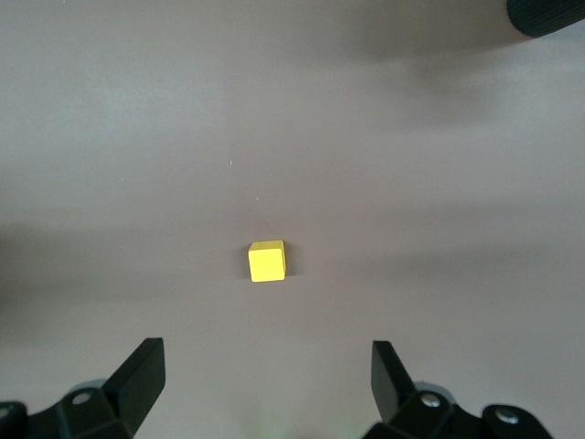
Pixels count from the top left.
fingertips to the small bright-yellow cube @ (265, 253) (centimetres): 35.1
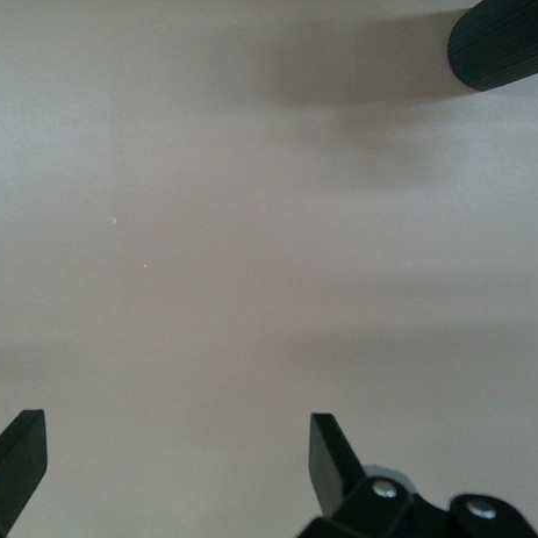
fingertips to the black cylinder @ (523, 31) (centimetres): 43.9
